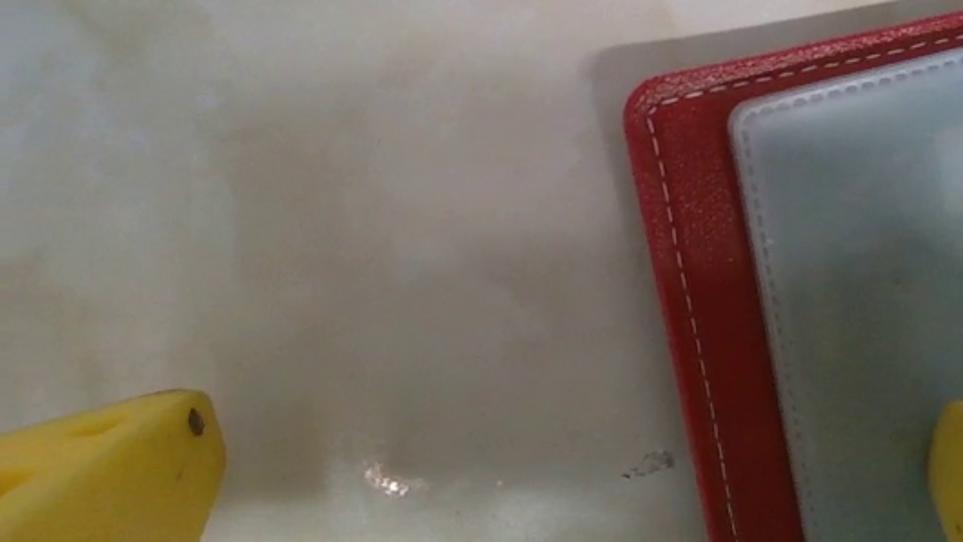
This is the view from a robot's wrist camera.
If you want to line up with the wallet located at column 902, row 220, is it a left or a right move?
right

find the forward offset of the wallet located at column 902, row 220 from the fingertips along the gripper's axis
about 1.1 cm

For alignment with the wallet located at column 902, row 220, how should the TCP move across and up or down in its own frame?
right: 4.2 cm and up: 2.6 cm

